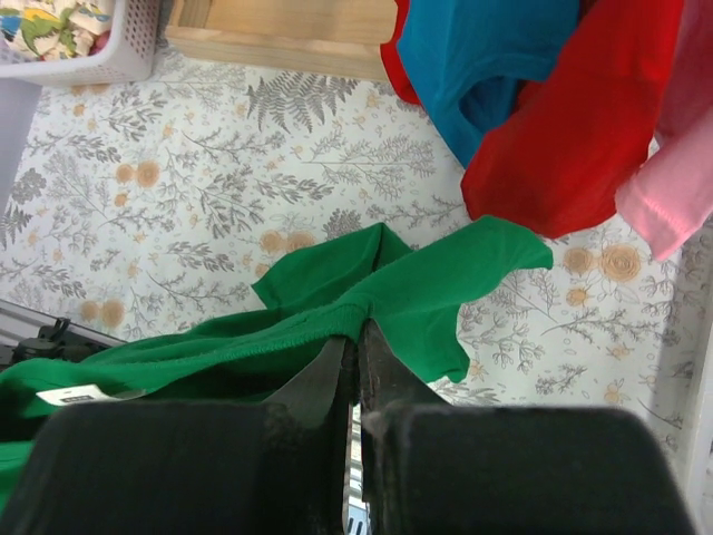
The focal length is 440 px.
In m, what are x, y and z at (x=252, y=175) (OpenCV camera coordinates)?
(-0.143, -0.128, 0.576)

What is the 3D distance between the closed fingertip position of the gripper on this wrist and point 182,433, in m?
0.12

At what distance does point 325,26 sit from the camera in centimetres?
57.0

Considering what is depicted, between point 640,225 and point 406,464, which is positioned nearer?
point 406,464

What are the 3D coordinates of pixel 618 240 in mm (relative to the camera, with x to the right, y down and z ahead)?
(274, -34, 458)

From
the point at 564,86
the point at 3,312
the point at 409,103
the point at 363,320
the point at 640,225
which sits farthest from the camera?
the point at 3,312

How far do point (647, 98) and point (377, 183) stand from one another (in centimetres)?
36.9

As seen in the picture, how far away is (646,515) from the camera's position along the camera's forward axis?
0.03 meters

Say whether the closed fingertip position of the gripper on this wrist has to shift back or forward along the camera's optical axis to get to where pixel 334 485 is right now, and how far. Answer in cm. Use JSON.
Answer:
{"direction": "back", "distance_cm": 9.3}

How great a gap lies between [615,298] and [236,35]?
1.782 ft

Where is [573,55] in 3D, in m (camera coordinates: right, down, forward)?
(0.092, -0.094, 0.186)

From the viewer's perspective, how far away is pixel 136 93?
0.64 m

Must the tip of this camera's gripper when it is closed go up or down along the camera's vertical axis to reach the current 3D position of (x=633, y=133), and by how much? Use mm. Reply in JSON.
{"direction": "up", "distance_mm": 85}

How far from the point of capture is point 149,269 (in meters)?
0.60

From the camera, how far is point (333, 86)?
56.2 centimetres

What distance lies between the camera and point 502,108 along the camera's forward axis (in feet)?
1.45

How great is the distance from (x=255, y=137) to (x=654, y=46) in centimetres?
50.1

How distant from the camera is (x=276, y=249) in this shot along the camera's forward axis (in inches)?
21.87

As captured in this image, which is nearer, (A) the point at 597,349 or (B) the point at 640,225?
(B) the point at 640,225

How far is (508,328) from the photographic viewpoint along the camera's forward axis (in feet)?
1.56

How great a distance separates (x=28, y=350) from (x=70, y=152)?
1.081 feet

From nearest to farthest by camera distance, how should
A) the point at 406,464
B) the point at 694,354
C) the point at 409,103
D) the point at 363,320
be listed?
the point at 406,464 < the point at 363,320 < the point at 694,354 < the point at 409,103

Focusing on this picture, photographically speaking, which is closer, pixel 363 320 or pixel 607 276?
pixel 363 320

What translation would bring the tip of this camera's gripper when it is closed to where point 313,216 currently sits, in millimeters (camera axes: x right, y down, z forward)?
(-58, -88, 398)

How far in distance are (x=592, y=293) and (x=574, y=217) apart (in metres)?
0.16

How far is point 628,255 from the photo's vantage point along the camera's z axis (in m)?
0.45

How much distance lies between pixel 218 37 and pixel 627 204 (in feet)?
1.72
